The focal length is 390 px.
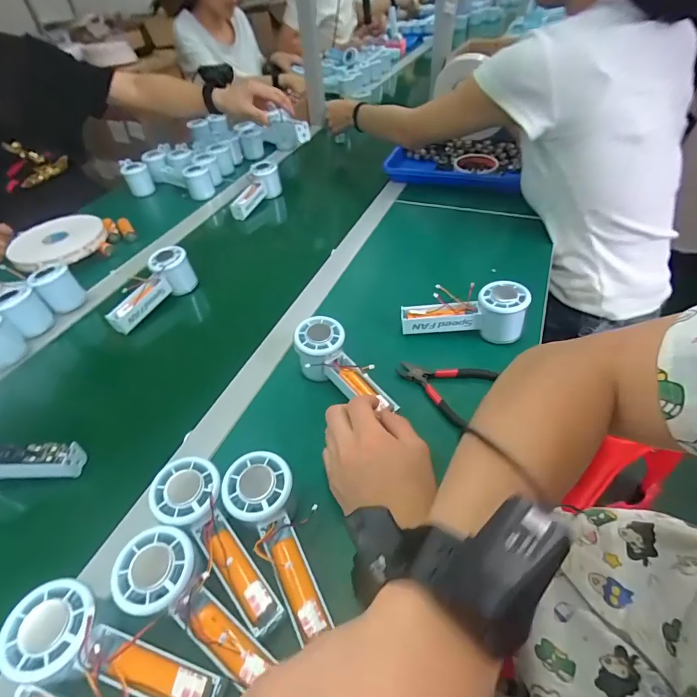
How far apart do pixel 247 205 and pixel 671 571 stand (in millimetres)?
832

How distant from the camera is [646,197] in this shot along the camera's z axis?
579 mm

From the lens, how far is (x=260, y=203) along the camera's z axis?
0.830 meters

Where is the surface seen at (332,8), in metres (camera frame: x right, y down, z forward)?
(-0.068, -1.455, 1.691)

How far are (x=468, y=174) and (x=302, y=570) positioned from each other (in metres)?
0.771

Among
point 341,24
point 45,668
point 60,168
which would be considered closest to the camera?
point 45,668

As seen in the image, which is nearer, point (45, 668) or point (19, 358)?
point (45, 668)

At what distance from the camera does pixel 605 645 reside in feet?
1.303

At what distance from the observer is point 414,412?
43.9 centimetres

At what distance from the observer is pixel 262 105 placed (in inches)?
31.77

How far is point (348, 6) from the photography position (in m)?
1.786

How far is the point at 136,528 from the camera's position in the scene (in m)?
0.355

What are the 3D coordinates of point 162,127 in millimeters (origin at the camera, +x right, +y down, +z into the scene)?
(-732, -867, 1543)

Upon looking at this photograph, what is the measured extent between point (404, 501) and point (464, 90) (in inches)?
23.77

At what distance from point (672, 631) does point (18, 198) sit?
1.321 m

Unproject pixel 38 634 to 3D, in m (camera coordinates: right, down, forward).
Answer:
(-0.207, 0.192, 0.260)

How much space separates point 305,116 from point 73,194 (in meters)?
0.637

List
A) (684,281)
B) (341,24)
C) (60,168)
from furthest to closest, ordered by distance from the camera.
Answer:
(341,24) > (684,281) > (60,168)

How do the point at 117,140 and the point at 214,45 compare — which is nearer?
the point at 214,45

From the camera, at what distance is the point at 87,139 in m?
1.604

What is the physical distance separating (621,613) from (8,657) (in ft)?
1.739

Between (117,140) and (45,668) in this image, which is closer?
(45,668)

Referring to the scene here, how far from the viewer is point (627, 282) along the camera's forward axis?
2.029ft
